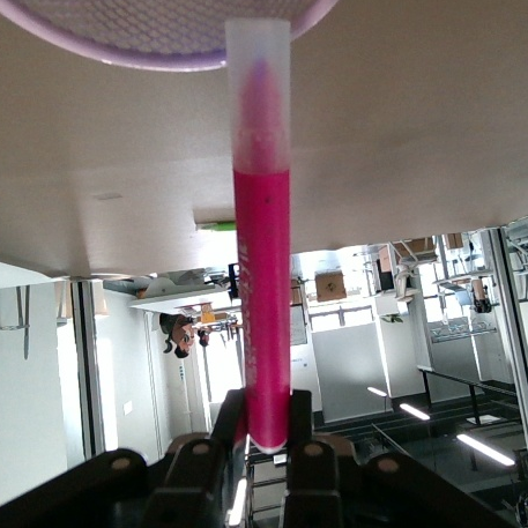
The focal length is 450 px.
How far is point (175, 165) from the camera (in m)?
0.471
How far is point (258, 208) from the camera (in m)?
0.112
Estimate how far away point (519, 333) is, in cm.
130.7
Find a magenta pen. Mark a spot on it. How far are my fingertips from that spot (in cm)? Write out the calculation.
Where the fingertips would meet: pixel (271, 416), depth ≈ 16.4 cm
Magenta pen: pixel (258, 43), depth ≈ 9.8 cm
Ahead = object depth - fingertip depth = 9.8 - 16.4 = -6.6 cm
Right of the fingertips ≈ 0.1 cm
Down from the fingertips ≈ -10.6 cm
Distance = √(ahead² + right² + down²) = √((-6.6)² + 0.1² + (-10.6)²) = 12.5 cm
